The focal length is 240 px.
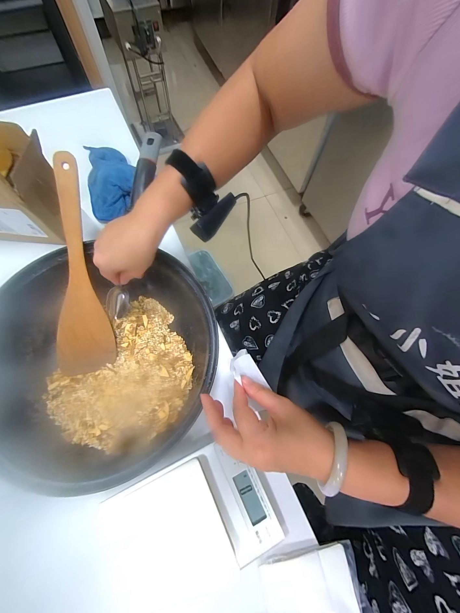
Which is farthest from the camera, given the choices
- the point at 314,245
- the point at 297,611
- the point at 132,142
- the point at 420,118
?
the point at 314,245

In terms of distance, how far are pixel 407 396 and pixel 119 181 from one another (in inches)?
23.68

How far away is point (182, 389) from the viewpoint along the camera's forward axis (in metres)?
0.356

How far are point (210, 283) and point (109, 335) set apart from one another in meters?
0.794

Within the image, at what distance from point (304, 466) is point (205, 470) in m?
0.190

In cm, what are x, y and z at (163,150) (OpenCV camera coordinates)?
(-45.4, -107.5, 167.0)

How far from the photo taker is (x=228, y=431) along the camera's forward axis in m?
0.248

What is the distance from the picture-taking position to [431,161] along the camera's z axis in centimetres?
11.9

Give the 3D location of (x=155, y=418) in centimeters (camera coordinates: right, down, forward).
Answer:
(-10.2, 15.3, 33.4)

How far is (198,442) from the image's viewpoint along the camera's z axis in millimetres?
368

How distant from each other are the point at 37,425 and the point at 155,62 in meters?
1.795

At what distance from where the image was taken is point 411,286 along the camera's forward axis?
0.657ft

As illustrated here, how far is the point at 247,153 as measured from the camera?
0.992 feet

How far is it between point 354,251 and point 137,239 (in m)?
0.233

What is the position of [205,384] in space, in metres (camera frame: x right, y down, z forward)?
(-0.032, 0.102, 0.317)

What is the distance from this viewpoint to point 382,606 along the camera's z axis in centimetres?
31.3

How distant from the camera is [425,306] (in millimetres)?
200

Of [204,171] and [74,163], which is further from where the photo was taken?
[74,163]

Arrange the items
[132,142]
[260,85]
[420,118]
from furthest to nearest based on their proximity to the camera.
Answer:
[132,142]
[260,85]
[420,118]

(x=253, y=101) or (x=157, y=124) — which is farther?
(x=157, y=124)

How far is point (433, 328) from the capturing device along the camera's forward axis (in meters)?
0.205

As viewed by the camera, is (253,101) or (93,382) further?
(93,382)

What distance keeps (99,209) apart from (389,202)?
515 millimetres
